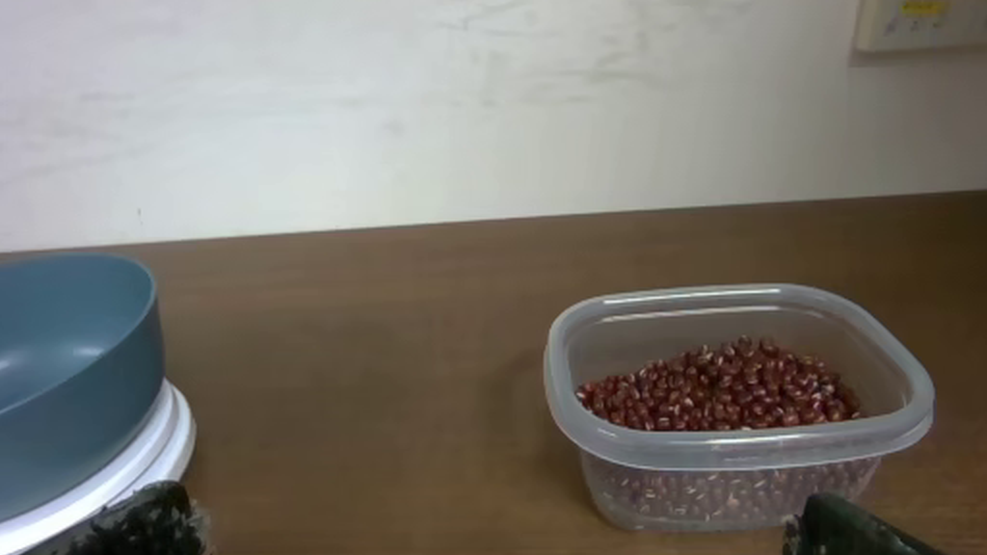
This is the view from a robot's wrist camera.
[request] In this image, how far are the gripper's fingertips from the bowl at pixel (24, 338)? Use a full sentence.
[reply] The gap from the gripper tips to the bowl at pixel (24, 338) is around 15.0 in.
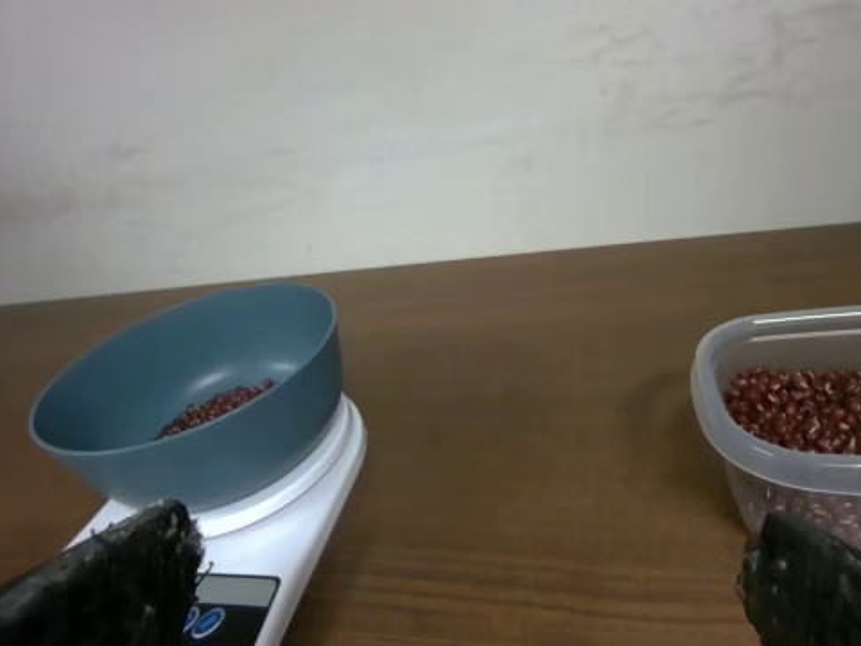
[request] In this image, how far are the gripper's fingertips from the bowl at pixel (246, 334)? Use a full sentence.
[reply] The gap from the gripper tips to the bowl at pixel (246, 334) is around 13.9 in.
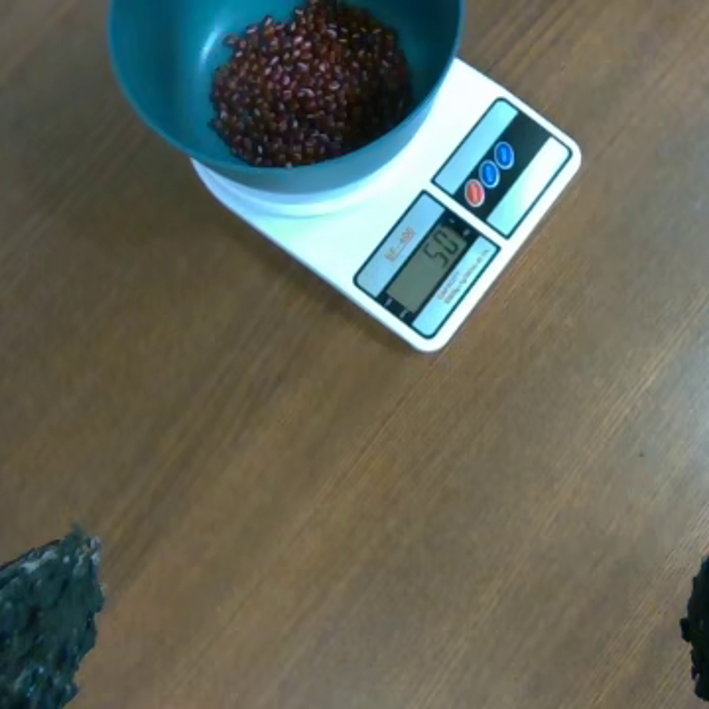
[request] In this image, how far are the gripper's fingertips from the bowl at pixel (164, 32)? Use a full sentence.
[reply] The gap from the gripper tips to the bowl is around 13.0 in.
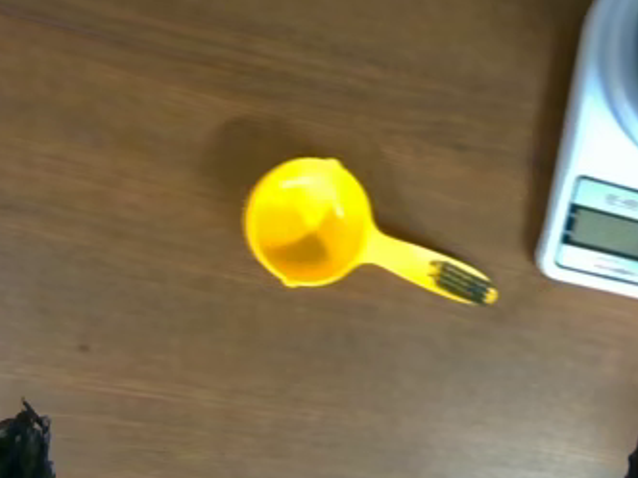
[request] In this image, how far are the gripper's fingertips from the yellow scoop? Use a full sentence.
[reply] The gap from the gripper tips to the yellow scoop is around 10.0 in.
